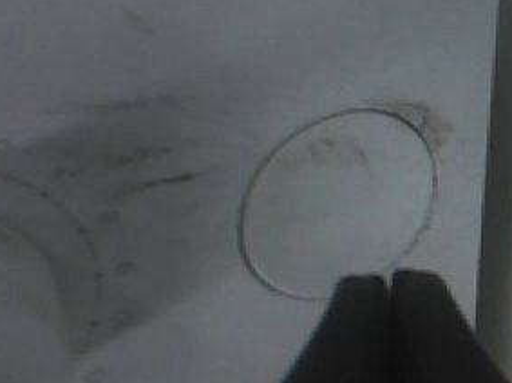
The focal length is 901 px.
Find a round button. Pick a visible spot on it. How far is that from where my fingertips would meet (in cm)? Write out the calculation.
Where the fingertips would meet: at (384, 340), depth ≈ 12.0 cm
Round button: at (339, 201), depth ≈ 15.2 cm
Forward = object depth - fingertip depth = 15.2 - 12.0 = 3.2 cm
Right of the fingertips ≈ -0.8 cm
Down from the fingertips ≈ -1.5 cm
Straight-line distance = sqrt(forward^2 + right^2 + down^2) = sqrt(3.2^2 + (-0.8)^2 + (-1.5)^2) = 3.6 cm
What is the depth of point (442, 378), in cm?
8.9
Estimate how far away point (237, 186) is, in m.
0.141
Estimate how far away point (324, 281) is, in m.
0.157
